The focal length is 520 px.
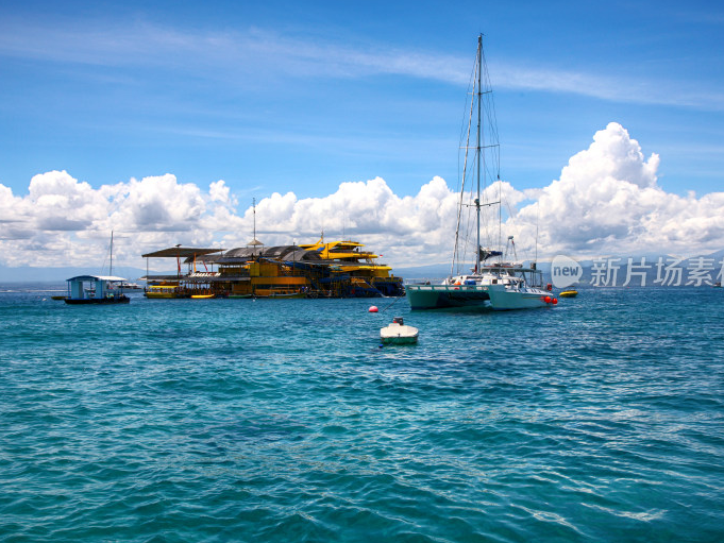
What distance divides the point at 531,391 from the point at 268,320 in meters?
37.9

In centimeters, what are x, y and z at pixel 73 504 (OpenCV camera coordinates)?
(-500, 405, 906)

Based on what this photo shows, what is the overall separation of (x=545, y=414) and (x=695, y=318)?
45.1 m

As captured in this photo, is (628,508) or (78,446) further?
(78,446)

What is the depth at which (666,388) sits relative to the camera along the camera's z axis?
712 inches

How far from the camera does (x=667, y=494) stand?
9.19m

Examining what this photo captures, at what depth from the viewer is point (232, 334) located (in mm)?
39301

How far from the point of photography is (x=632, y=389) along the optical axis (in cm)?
1794

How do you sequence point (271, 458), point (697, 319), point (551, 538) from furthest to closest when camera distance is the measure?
point (697, 319) > point (271, 458) > point (551, 538)

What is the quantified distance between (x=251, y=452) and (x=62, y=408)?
26.6ft

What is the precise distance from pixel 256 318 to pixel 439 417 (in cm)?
4264

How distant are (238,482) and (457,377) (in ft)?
40.1

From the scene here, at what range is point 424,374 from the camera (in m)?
21.2

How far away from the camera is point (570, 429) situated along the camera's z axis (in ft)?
43.1

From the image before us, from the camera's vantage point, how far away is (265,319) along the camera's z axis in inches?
2118

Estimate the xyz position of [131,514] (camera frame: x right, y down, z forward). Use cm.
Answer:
(-382, 404, 864)

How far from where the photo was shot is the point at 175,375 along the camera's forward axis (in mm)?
21756

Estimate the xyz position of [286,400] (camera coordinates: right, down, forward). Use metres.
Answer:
(-2.46, 4.20, 17.01)

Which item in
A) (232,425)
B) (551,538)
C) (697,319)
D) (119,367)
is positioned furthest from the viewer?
(697,319)

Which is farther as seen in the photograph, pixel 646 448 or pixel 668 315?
pixel 668 315

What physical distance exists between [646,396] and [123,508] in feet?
50.5

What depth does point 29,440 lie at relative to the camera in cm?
1281

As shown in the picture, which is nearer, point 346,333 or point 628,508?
point 628,508
